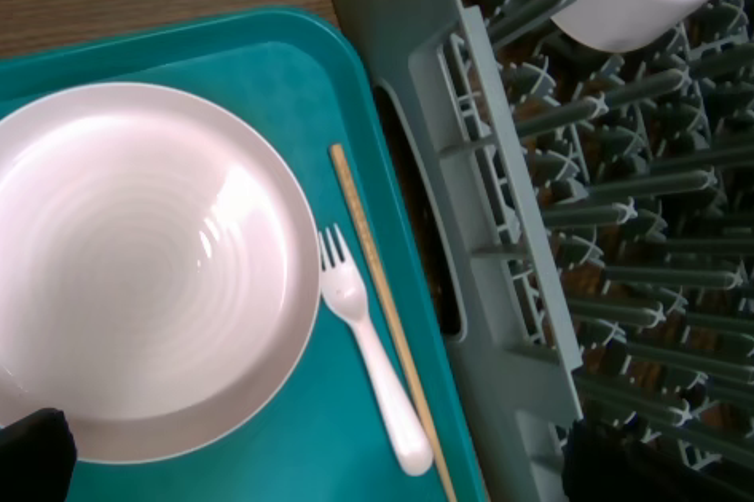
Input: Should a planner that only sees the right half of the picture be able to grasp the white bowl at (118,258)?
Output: no
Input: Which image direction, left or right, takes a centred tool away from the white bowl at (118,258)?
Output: right
